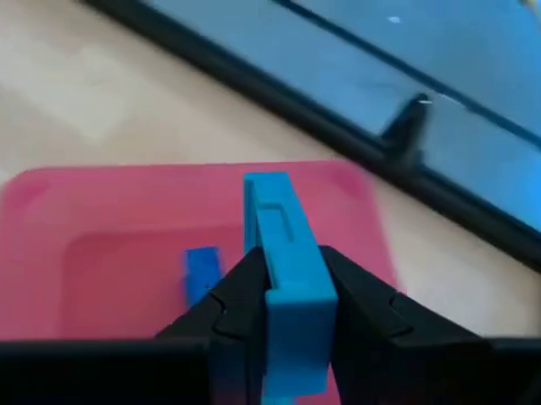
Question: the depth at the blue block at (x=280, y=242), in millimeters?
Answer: Around 94 mm

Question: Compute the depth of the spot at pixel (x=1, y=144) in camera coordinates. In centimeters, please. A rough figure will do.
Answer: Around 24 cm

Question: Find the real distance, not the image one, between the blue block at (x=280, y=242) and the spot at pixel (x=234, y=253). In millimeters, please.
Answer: Around 153 mm

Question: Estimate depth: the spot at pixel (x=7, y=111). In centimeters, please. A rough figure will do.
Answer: Around 25 cm

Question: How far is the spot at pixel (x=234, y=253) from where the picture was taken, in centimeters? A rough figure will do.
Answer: Around 24 cm

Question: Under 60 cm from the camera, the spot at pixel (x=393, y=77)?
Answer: No

